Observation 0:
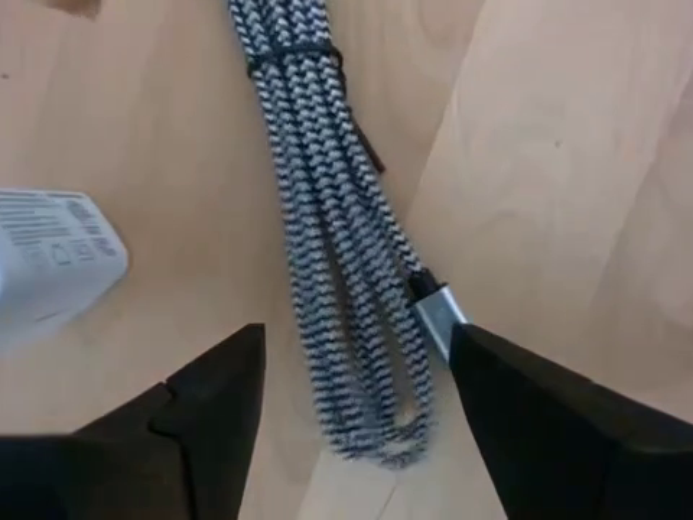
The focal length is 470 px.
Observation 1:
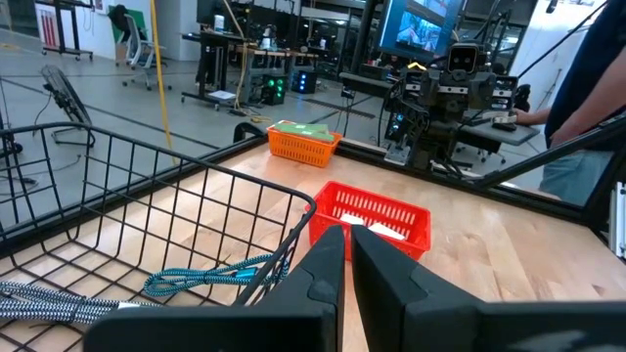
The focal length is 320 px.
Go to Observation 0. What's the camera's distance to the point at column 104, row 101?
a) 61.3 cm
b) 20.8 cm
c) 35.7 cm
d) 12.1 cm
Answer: d
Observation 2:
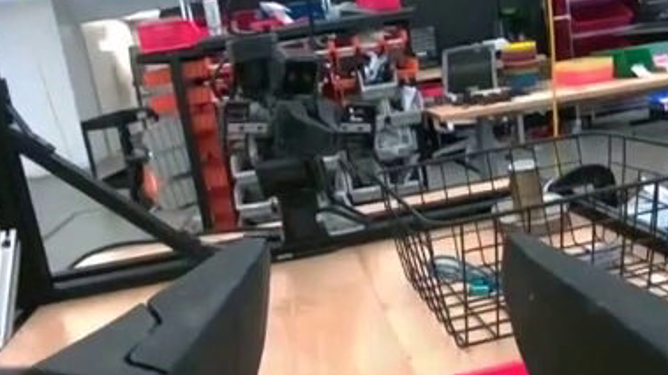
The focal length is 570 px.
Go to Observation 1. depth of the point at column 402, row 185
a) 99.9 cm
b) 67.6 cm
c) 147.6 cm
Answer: b
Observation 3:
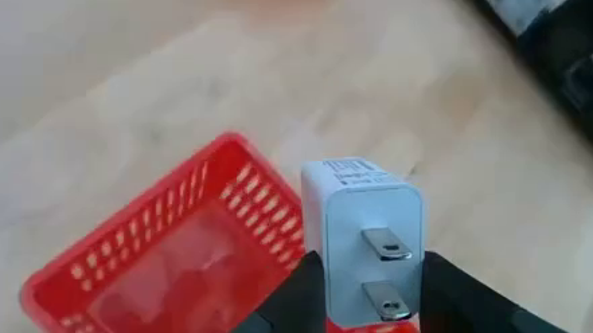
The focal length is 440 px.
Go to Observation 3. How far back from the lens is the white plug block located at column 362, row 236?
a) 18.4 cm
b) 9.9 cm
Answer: b
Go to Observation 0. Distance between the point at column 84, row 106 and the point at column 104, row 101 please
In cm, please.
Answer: 0.6 cm
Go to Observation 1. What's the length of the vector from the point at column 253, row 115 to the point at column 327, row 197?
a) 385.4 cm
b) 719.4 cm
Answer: a
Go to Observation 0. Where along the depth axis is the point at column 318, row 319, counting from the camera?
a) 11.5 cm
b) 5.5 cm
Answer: a
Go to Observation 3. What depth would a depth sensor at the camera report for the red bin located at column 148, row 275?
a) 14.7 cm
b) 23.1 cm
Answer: b
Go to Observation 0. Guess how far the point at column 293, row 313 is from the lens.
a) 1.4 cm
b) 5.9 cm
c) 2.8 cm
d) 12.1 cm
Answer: d
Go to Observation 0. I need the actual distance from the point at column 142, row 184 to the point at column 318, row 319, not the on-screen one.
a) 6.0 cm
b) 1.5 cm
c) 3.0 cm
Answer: a
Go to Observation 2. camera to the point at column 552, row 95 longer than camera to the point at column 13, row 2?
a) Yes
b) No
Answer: b
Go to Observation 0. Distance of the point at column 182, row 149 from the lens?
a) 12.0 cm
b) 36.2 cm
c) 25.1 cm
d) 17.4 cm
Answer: a
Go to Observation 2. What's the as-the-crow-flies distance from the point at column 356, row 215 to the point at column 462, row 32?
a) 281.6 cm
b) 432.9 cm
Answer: b
